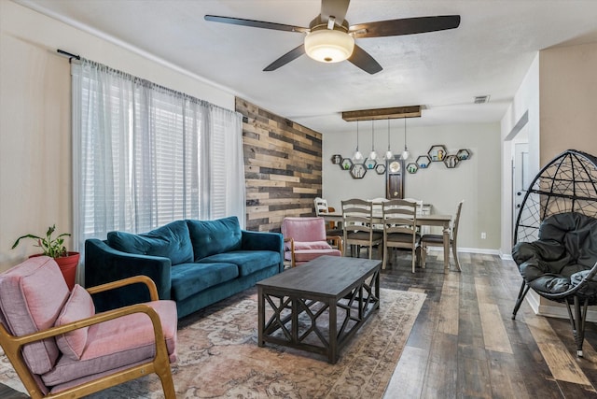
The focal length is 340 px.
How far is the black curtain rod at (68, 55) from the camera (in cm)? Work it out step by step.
Edges: (56, 51), (80, 59)
Actual span ~ 21.4 cm
Span in the image = sqrt((80 - 56)**2 + (59 - 51)**2) = 25 px
Depth = focal length * actual span / span in the image = 340 * 21.4 / 25 = 291.0 cm
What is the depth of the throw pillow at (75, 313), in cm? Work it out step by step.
Edges: (83, 287), (65, 355)
Actual span ~ 32.2 cm
Span in the image = sqrt((83 - 65)**2 + (355 - 287)**2) = 70 px
Depth = focal length * actual span / span in the image = 340 * 32.2 / 70 = 156.4 cm
